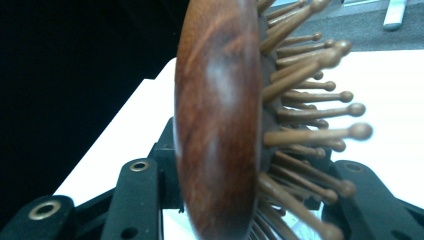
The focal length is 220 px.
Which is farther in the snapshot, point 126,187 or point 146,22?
point 146,22

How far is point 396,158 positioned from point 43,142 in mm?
1165

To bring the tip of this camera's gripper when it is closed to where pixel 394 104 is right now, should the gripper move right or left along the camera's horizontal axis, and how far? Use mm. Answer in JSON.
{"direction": "right", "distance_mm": 194}

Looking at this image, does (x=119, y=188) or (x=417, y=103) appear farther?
(x=417, y=103)

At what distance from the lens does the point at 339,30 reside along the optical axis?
4.325 ft

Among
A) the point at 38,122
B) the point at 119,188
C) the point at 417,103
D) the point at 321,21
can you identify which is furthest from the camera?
the point at 321,21

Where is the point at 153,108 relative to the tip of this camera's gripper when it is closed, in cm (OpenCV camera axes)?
(-12.1, -2.8, 30.9)

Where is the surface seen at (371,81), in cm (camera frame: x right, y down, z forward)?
(19.9, -4.8, 26.9)

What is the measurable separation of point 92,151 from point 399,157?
469mm

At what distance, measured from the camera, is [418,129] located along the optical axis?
0.212 metres

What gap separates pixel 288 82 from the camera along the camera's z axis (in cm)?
6.0

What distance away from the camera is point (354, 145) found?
0.754ft

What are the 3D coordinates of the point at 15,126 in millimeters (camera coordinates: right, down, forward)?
(-779, 27, 857)

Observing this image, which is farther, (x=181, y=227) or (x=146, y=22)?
(x=146, y=22)

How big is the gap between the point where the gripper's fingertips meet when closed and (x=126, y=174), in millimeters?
55

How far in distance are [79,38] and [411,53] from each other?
1.095m

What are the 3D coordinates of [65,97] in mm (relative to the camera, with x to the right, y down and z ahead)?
(-645, -98, 953)

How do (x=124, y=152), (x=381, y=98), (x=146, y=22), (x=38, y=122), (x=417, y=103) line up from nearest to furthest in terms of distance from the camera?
(x=417, y=103) → (x=381, y=98) → (x=124, y=152) → (x=38, y=122) → (x=146, y=22)

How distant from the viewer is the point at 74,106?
987mm

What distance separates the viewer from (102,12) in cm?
97.6

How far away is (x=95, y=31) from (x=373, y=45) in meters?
1.391

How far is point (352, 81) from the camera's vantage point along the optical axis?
0.917ft

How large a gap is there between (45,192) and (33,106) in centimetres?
39.6

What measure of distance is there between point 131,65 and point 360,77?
1075 mm

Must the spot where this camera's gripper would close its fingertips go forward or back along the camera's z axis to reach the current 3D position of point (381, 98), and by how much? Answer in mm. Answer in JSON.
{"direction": "forward", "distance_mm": 137}

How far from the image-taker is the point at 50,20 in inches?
33.58

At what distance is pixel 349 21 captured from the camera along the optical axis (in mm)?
1326
